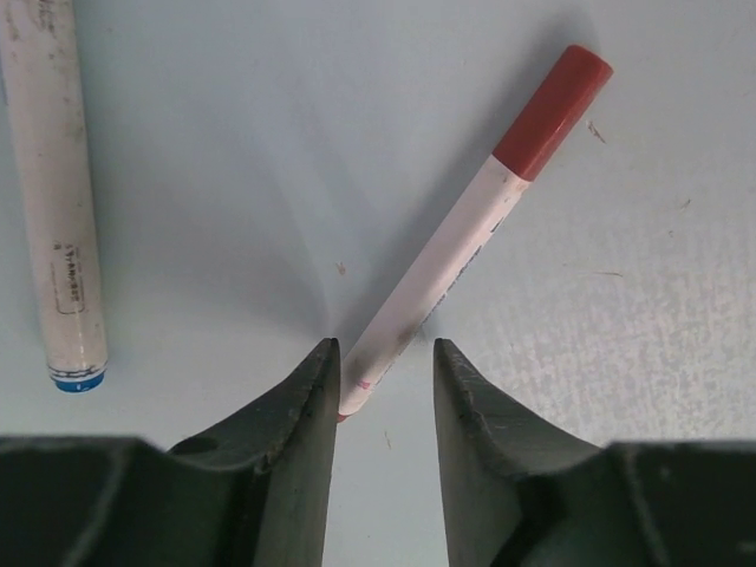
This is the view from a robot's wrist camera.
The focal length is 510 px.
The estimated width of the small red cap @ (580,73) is 1.2 cm.
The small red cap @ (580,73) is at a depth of 11.5 cm.
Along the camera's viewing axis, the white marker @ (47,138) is 11.5 cm out.
